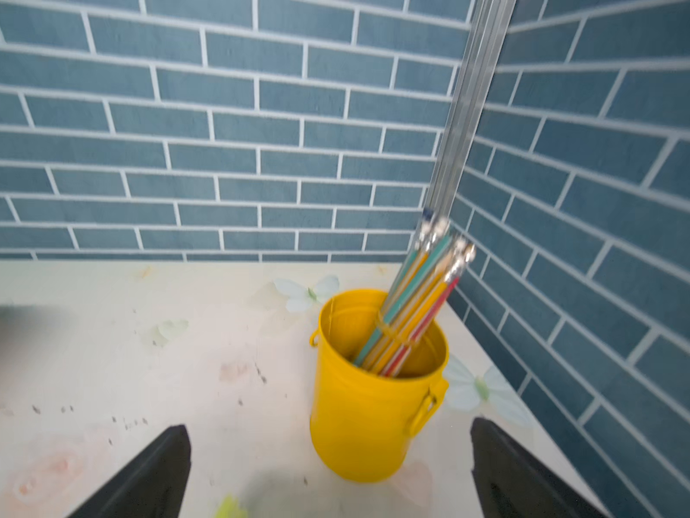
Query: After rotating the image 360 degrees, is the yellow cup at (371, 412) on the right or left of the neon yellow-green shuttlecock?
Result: Right.
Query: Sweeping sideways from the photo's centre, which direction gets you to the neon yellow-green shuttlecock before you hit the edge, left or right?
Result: Left.
